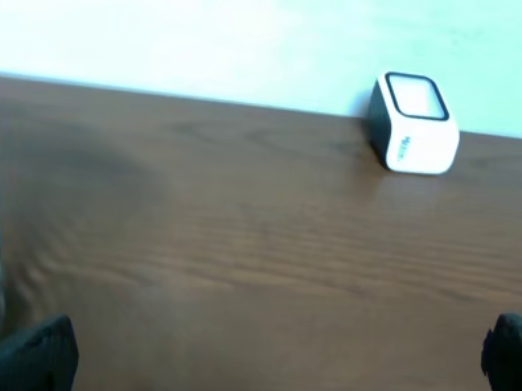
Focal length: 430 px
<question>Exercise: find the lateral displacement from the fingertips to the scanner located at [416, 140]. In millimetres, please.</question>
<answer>159 mm right</answer>
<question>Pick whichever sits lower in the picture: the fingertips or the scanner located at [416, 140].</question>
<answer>the fingertips</answer>
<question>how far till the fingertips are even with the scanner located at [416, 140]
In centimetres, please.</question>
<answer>approximately 39.7 cm</answer>
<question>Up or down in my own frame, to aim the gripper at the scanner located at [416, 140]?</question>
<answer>down</answer>
